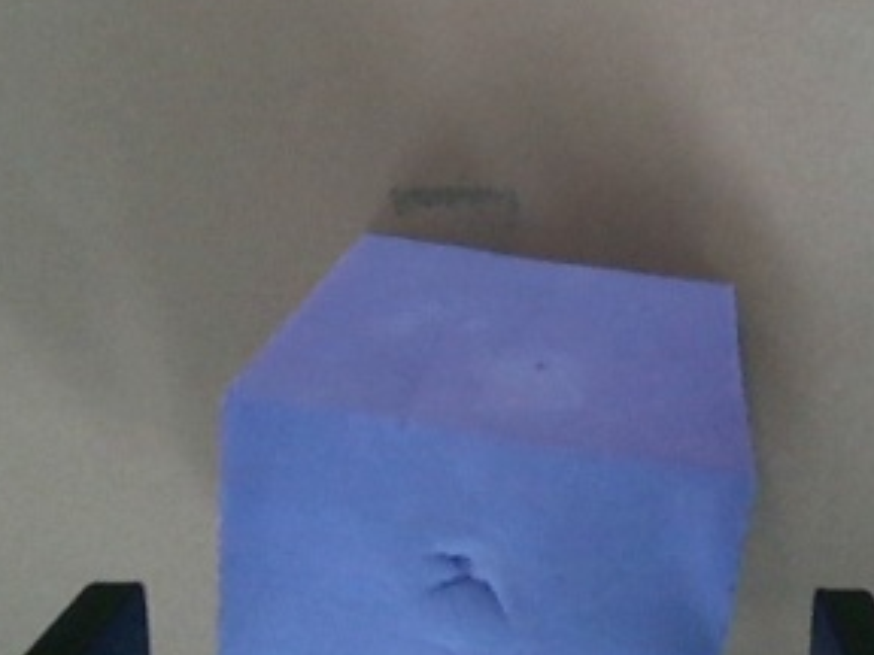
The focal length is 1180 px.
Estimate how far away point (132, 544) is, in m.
0.207
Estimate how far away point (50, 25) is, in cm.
18.2
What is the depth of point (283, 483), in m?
0.127
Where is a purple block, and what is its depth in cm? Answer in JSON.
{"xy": [487, 483], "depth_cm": 12.5}
